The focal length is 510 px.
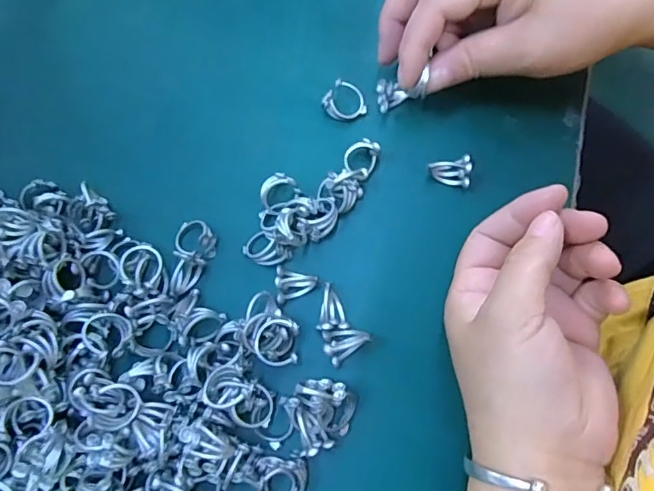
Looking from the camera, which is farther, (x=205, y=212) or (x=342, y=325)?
(x=205, y=212)

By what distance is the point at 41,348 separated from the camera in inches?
9.53

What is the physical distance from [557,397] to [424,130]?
163 mm

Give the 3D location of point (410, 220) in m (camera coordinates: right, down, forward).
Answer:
(0.047, -0.014, 0.286)

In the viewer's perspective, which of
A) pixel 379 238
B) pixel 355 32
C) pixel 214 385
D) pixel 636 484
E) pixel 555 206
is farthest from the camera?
pixel 355 32

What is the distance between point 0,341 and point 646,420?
0.916ft

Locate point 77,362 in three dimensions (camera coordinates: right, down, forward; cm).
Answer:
(-12.7, 5.9, 26.0)

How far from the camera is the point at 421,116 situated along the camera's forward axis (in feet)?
0.962

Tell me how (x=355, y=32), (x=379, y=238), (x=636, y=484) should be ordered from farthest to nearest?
(x=355, y=32), (x=379, y=238), (x=636, y=484)

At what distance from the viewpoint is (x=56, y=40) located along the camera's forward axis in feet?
1.046

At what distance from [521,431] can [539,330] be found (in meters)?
0.039

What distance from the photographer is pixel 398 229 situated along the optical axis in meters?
0.285

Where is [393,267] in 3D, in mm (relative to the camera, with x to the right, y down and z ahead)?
(37, 12, 280)

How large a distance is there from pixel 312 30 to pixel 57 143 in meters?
0.168

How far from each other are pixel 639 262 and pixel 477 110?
198 mm

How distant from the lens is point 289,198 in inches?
11.15

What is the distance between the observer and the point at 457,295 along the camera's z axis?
0.766ft

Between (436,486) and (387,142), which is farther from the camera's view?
(387,142)

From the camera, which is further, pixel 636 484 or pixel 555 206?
pixel 555 206

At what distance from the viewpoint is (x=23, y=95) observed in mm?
310

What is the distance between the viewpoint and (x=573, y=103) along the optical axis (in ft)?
0.940

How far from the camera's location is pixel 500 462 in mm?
196

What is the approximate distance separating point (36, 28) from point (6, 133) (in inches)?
2.86
